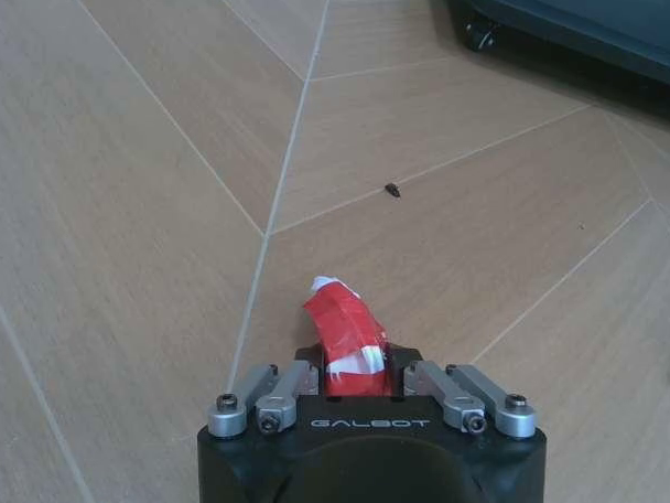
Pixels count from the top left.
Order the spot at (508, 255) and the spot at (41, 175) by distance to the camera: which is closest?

spot at (41, 175)

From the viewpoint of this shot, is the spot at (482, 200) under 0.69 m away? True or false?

true

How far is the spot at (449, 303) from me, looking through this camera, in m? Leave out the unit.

0.294

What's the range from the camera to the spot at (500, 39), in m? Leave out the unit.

0.636

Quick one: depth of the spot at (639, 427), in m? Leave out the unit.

0.281

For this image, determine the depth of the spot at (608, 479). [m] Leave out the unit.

0.250

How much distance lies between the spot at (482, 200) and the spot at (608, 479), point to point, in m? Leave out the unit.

0.224

